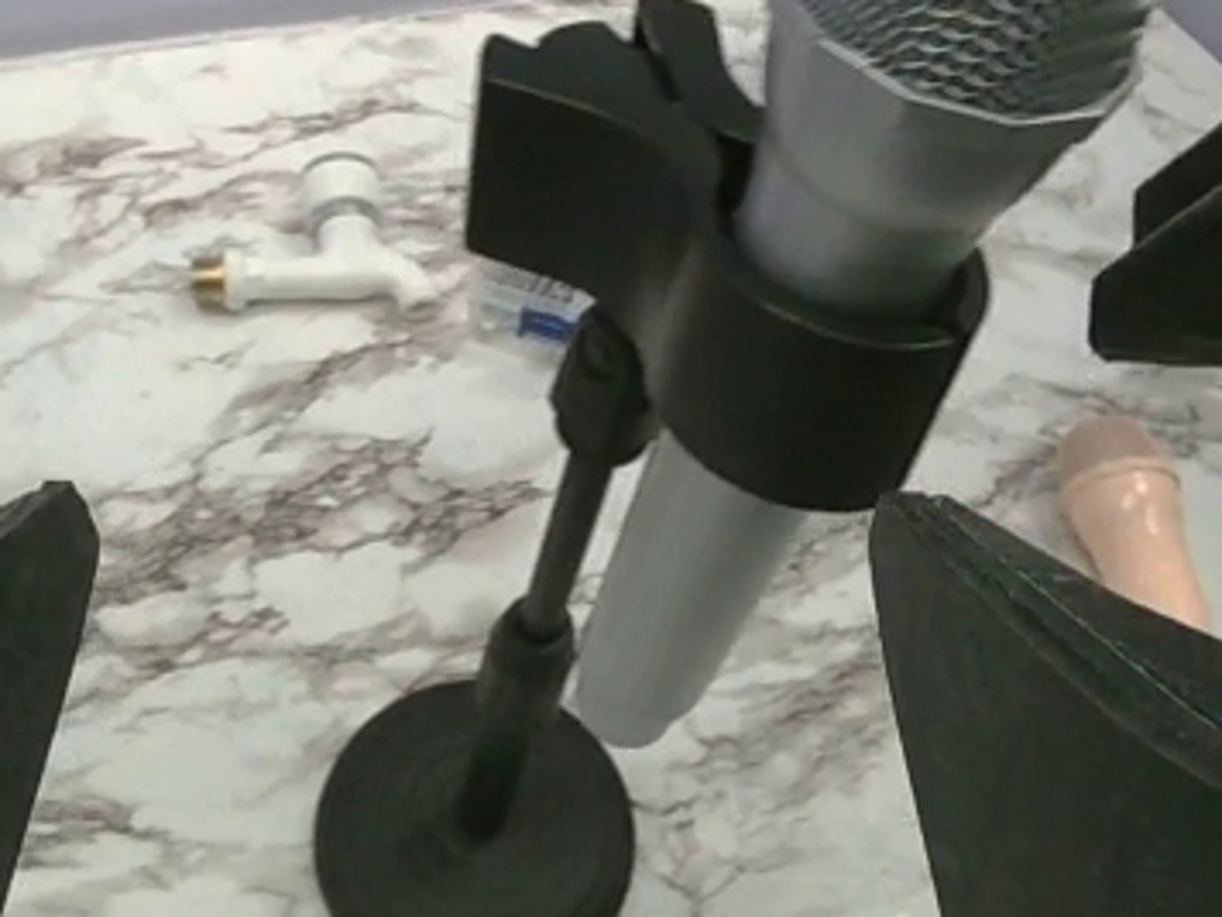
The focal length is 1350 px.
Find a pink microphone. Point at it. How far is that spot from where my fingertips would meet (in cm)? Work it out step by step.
Where the fingertips would meet: pixel (490, 530), depth ≈ 14.9 cm
Pink microphone: pixel (1113, 472), depth ≈ 55.9 cm
Forward = object depth - fingertip depth = 55.9 - 14.9 = 41.0 cm
Right of the fingertips ≈ 24.3 cm
Down from the fingertips ≈ 2.8 cm
Total distance = sqrt(forward^2 + right^2 + down^2) = sqrt(41.0^2 + 24.3^2 + 2.8^2) = 47.7 cm
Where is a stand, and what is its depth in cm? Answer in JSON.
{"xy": [475, 808], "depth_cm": 43.4}
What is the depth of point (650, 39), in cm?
24.3
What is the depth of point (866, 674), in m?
0.53
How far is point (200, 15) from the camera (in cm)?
72.8
